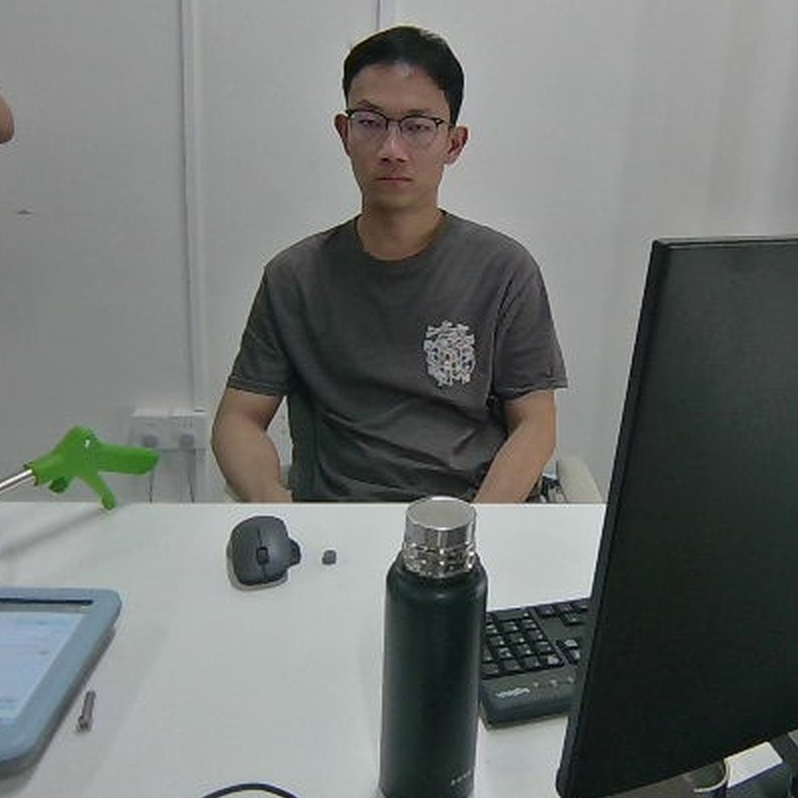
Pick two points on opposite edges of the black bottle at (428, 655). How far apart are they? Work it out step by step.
Physical size: about 6.4 cm
Edge pixels: (384, 653), (478, 658)
Size in the image = sqrt((478 - 384)^2 + (658 - 653)^2) = 94 px
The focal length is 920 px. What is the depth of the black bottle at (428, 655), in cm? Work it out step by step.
Distance from the camera = focal length * physical size / size in the image = 920 * 6.4 / 94 = 62.6 cm
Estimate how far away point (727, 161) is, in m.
2.31
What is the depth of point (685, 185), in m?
2.32
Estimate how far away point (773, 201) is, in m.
1.99
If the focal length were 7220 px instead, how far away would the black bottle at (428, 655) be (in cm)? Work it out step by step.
Distance from the camera = focal length * physical size / size in the image = 7220 * 6.4 / 94 = 491.6 cm
